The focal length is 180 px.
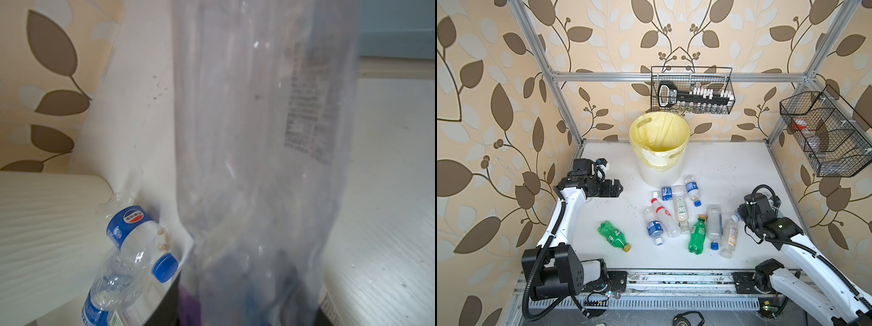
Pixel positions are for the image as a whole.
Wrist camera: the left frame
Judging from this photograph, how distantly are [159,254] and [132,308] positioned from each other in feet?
0.265

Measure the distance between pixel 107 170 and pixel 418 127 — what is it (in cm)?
49.8

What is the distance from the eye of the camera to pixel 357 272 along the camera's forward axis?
0.513ft

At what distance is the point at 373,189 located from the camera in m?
0.151

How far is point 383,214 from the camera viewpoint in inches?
5.76

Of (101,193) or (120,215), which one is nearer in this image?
(120,215)

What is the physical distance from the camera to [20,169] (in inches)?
20.35

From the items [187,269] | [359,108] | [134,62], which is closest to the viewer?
[187,269]

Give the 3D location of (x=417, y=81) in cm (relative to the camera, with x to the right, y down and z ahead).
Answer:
(16.7, -6.3, 13.5)

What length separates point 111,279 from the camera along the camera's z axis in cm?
29.5

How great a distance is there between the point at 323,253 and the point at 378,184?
0.079 m

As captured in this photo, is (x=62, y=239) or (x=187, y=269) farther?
(x=62, y=239)

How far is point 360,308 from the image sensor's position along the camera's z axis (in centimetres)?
15.4

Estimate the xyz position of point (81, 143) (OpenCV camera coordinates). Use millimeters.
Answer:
(-354, -48, 518)

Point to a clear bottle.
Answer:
[261, 141]

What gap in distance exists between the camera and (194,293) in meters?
0.082

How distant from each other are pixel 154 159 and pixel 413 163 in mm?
335

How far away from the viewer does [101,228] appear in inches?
14.07
